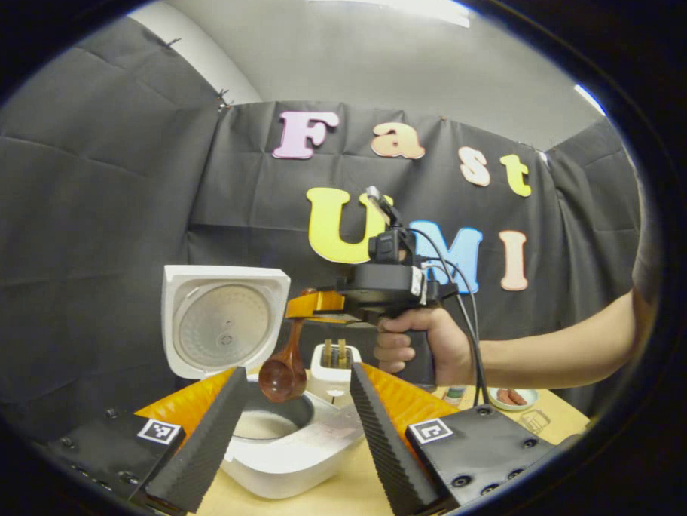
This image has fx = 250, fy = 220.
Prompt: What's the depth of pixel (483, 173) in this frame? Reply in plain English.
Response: Somewhere near 103.1 cm.

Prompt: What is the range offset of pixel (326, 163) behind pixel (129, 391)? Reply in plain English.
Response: It's 52.4 cm deeper.

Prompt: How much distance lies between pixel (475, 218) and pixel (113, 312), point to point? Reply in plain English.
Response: Estimated: 153.7 cm.

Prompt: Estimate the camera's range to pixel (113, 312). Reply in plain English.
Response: Looks like 50.6 cm.

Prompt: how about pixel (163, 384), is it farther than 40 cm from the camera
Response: yes

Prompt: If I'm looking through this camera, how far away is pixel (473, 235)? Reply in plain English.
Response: It's about 98.7 cm away.

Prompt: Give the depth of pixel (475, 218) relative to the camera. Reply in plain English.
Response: Approximately 100.3 cm.

